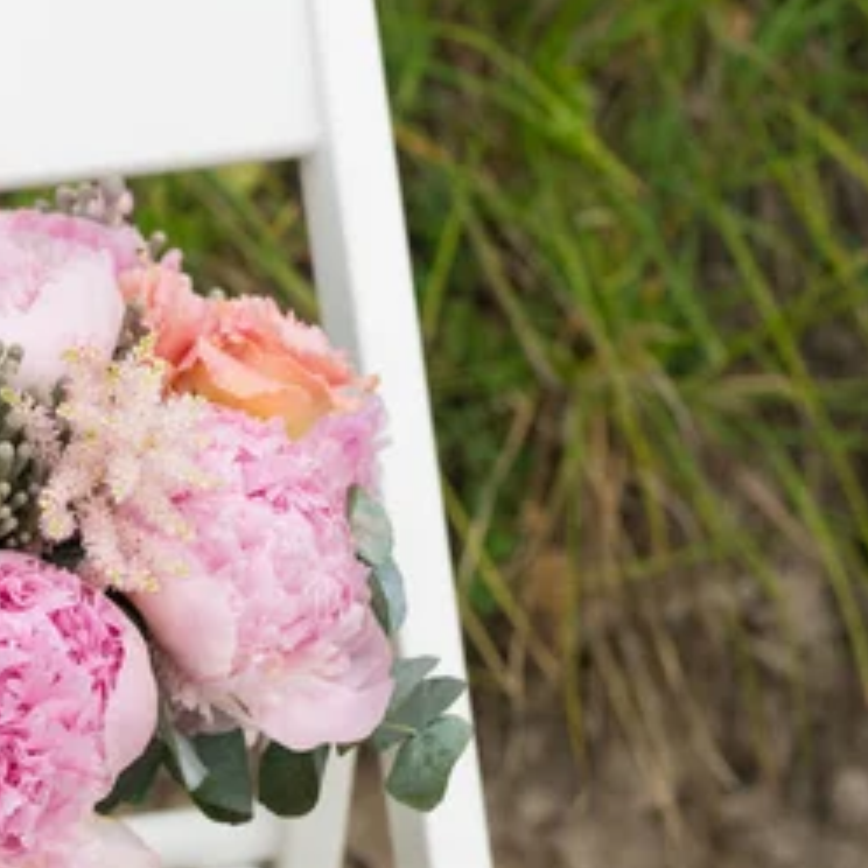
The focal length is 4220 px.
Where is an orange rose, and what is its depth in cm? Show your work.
Position in the image: (267, 365)
Opposite edges: (194, 341), (355, 390)
Apparent span = sqrt((355 - 194)^2 + (390 - 341)^2) = 168 px
Actual span ≈ 5.3 cm
Distance = focal length * actual span / apparent span = 4220 * 5.3 / 168 = 133.1 cm
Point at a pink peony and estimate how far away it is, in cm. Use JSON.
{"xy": [22, 743], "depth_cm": 123.0}
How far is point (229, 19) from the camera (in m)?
1.557
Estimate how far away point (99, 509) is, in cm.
125.8
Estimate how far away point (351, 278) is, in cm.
154.6
